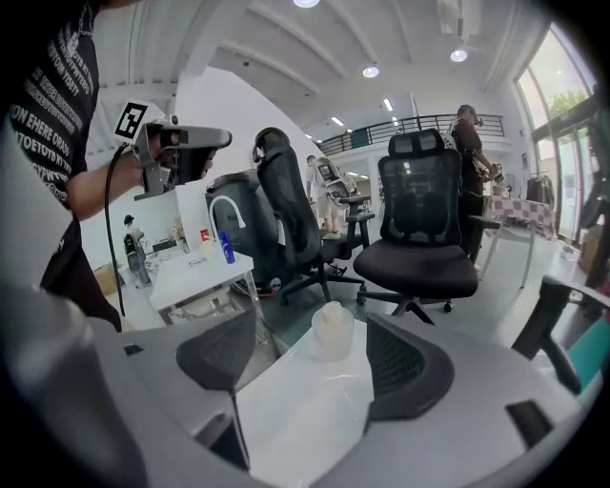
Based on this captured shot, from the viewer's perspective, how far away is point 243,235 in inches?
42.18

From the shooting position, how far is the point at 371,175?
202.11 inches

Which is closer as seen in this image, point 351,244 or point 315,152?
point 351,244

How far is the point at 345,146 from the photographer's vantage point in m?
5.37

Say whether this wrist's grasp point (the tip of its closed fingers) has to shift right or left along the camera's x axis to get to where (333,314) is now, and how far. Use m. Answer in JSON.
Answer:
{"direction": "right", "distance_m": 0.048}

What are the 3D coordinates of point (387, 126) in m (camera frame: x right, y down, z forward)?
(3.094, -4.488, 4.185)

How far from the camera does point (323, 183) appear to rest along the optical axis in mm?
2039

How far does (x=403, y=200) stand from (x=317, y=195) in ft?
4.88

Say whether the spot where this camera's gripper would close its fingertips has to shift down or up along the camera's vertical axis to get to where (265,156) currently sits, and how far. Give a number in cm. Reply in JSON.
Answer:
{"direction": "up", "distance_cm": 51.7}

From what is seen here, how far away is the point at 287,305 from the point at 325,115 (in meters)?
7.26

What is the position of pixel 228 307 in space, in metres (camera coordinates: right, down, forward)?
(-0.739, 0.606, 1.197)

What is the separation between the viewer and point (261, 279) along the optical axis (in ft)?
3.79

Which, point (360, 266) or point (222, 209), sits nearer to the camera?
point (360, 266)

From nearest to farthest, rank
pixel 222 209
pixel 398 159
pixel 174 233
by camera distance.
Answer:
1. pixel 398 159
2. pixel 222 209
3. pixel 174 233

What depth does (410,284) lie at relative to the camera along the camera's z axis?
1.445 feet

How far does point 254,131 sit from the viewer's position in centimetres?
228.9

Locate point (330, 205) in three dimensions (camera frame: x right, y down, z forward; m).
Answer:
(0.367, -0.589, 2.182)

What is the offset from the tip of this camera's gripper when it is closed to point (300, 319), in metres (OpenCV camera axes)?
(-0.033, 0.463, 0.795)

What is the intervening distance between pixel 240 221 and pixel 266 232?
1.514 ft

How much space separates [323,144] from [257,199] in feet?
21.35

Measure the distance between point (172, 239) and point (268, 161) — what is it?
4.742 feet

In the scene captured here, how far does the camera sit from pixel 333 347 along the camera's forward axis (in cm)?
20.3

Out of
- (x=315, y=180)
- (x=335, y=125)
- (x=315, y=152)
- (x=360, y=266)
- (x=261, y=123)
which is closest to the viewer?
(x=360, y=266)

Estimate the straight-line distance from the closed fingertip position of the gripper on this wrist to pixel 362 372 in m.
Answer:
0.20

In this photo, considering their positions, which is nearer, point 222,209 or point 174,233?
point 222,209

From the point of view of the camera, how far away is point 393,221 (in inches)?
33.37

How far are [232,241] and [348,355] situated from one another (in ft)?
3.81
